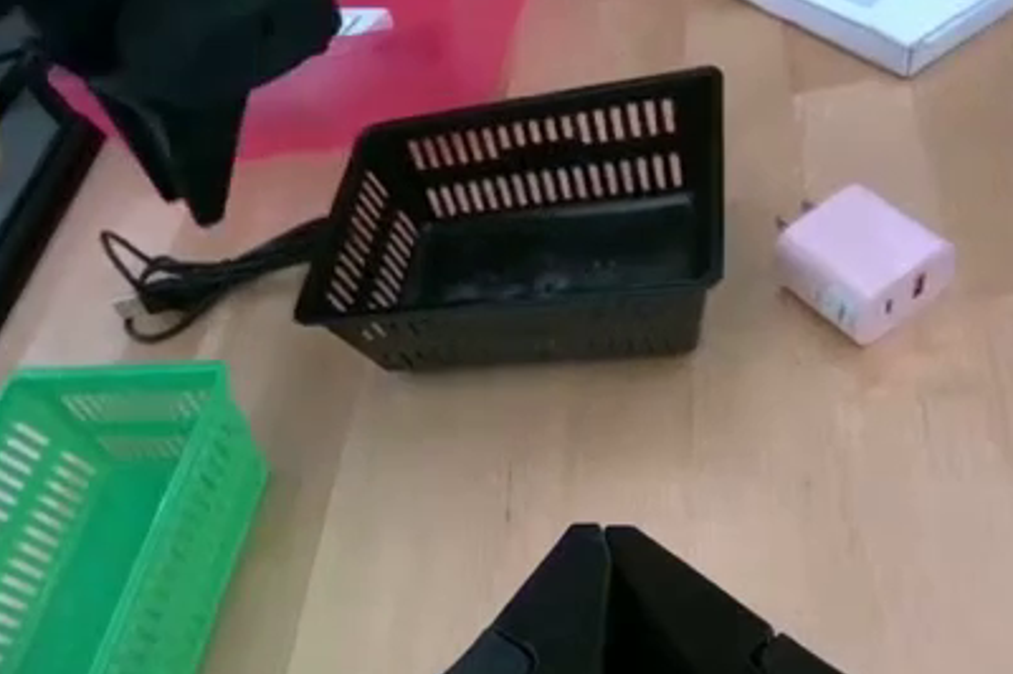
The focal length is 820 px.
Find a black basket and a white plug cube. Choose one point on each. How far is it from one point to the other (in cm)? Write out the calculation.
Black basket: pixel (530, 209), depth ~ 36.7 cm
White plug cube: pixel (867, 267), depth ~ 27.2 cm
Offset in the image plane ~ 11.7 cm
Depth offset = 36.7 - 27.2 = 9.5 cm
Total distance = sqrt(offset in the image plane**2 + depth offset**2) = sqrt(11.7**2 + 9.5**2) = 15.1 cm
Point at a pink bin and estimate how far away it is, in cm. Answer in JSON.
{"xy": [411, 69], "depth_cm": 39.6}
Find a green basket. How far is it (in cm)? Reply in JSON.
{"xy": [41, 616], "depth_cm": 32.9}
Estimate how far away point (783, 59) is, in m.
0.38
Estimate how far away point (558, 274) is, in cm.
34.6
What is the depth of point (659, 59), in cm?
41.2
